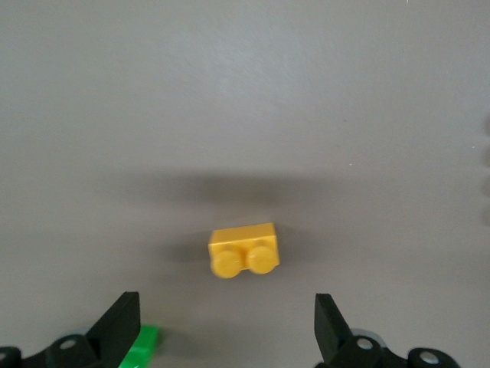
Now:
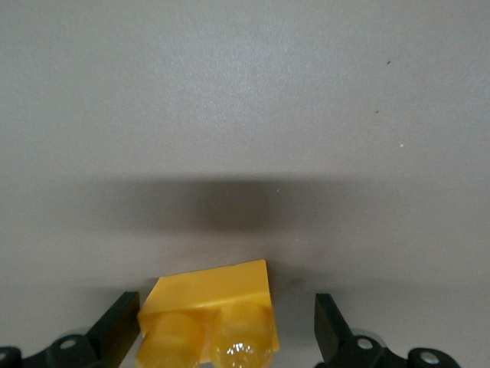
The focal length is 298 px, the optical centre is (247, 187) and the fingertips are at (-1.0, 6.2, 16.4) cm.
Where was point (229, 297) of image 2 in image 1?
[254, 238]
